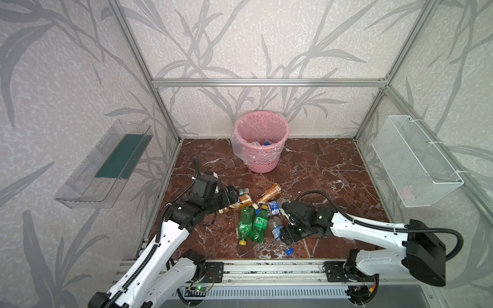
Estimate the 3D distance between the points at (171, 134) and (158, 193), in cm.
38.2
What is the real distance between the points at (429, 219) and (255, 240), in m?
0.70
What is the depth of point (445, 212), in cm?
69.4
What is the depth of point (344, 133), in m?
1.28
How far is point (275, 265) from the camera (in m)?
0.78
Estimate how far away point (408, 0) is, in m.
0.74
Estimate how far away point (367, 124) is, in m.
1.16
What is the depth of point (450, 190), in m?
0.64
